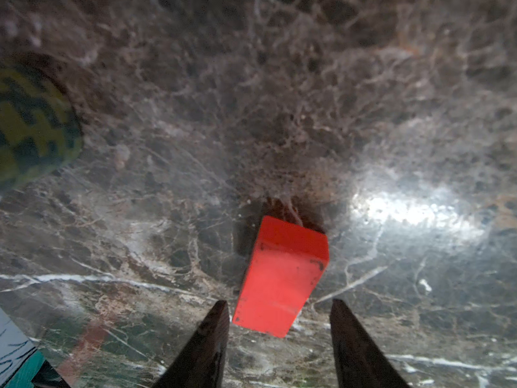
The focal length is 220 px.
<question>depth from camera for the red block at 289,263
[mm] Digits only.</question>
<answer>89</answer>
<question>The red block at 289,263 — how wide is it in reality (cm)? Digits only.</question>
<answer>2.9</answer>
